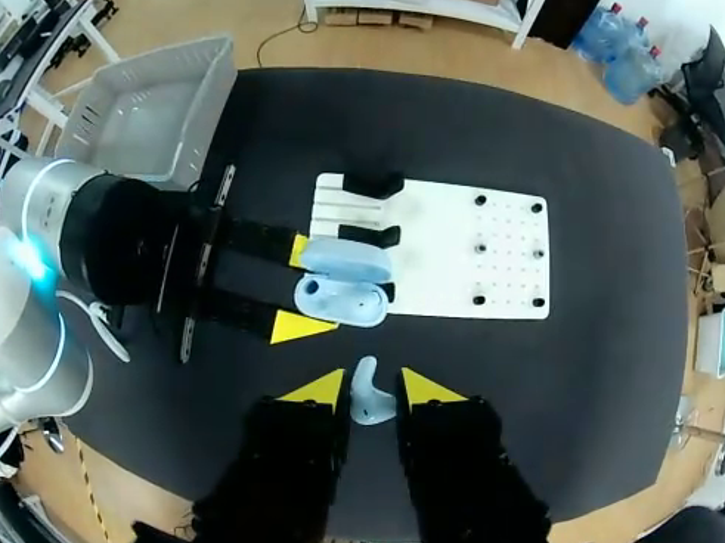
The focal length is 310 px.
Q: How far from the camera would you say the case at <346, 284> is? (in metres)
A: 0.165 m
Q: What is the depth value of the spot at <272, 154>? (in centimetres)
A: 37.9 cm
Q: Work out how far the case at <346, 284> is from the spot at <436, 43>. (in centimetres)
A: 163.5 cm
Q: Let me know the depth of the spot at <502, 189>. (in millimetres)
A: 363 mm
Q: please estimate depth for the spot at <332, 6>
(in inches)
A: 46.6 in
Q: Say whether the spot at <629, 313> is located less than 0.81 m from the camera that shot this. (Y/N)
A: Y
